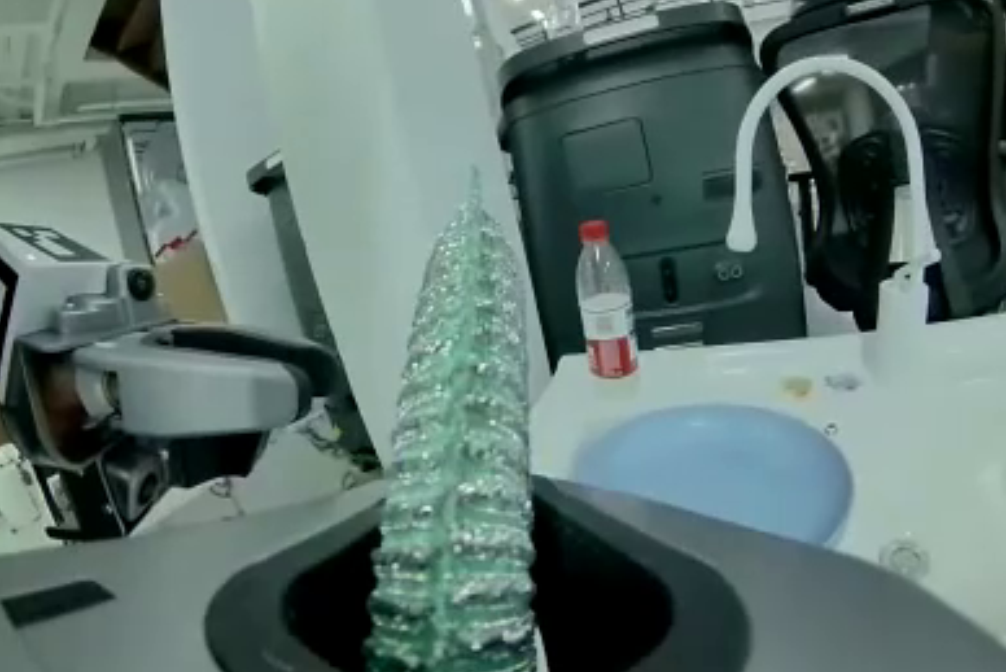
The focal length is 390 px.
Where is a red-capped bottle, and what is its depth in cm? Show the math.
Location: (608, 297)
Opposite edges: (596, 220), (613, 378)
Size in pixels = sqrt((613 - 596)^2 + (378 - 220)^2) = 159 px
True size ≈ 19.5 cm
Depth = focal length * true size / size in pixels = 390 * 19.5 / 159 = 47.8 cm
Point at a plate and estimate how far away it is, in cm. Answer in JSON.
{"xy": [714, 473], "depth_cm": 33.4}
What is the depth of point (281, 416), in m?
0.137
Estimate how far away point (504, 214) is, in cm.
59.0
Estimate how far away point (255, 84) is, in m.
1.129
